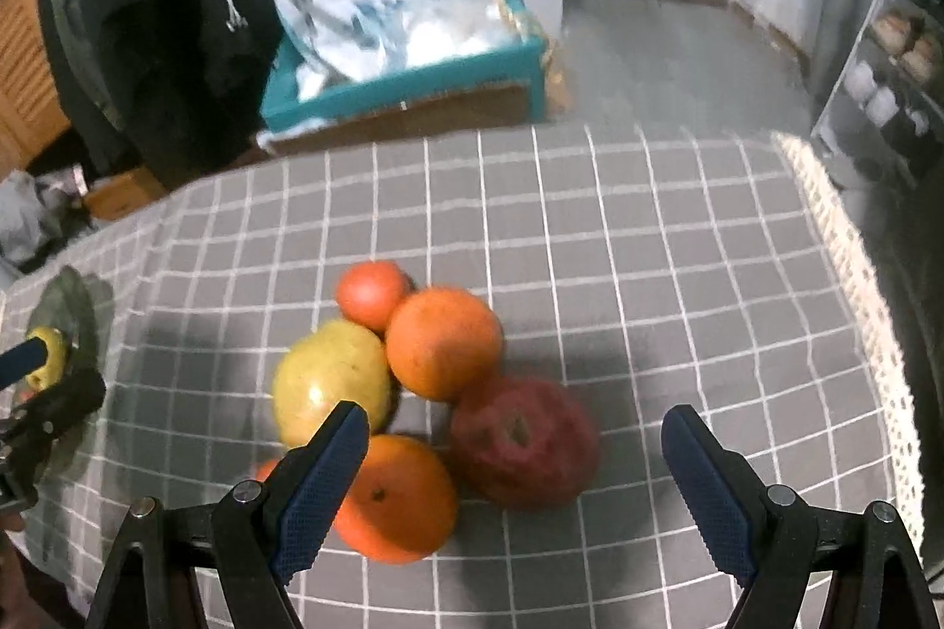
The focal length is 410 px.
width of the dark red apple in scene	7.1cm
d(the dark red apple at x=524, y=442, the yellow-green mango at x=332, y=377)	9.7cm
